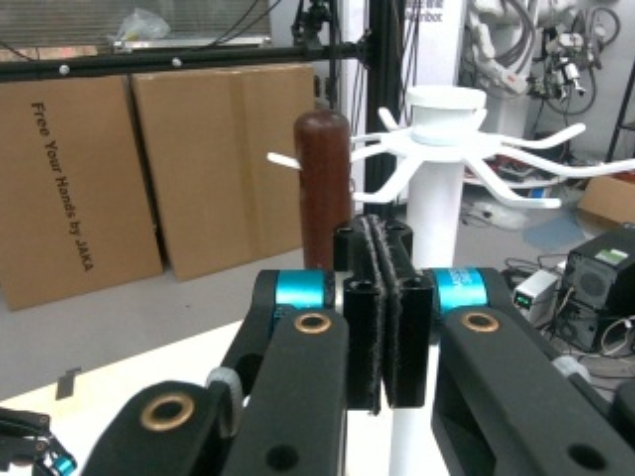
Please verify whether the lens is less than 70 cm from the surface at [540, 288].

no

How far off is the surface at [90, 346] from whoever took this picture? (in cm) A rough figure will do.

Estimated at 161 cm.

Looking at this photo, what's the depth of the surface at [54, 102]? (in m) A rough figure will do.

Roughly 1.56 m from the viewpoint.

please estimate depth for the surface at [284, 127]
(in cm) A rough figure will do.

Around 194 cm.

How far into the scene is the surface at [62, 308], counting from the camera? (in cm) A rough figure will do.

182 cm.

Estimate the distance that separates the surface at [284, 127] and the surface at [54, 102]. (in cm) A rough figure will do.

I get 89 cm.

